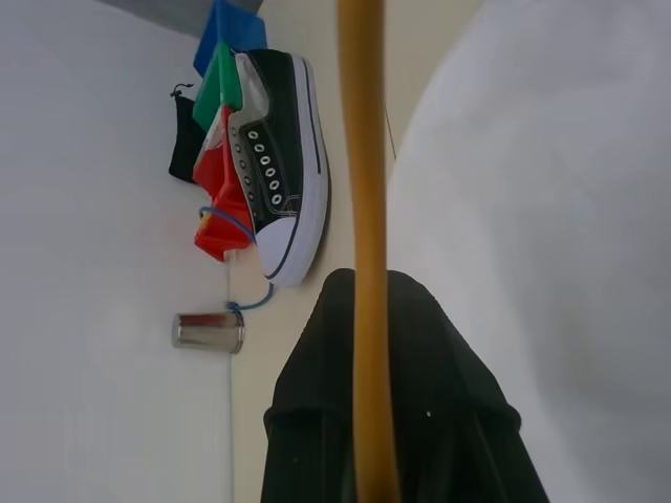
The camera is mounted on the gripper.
Measured from the camera, the point at (285, 174) is 16.2 inches away.
Depth-wise, the point at (312, 179) exceeds the point at (399, 280) by 12.6 inches.
Measured from the camera, the closer of the point at (304, 358) and the point at (179, 157) is the point at (304, 358).
The camera sees the point at (433, 162) at a depth of 9.6 inches.
Looking through the camera, the point at (531, 408) is about 7.0 inches away.
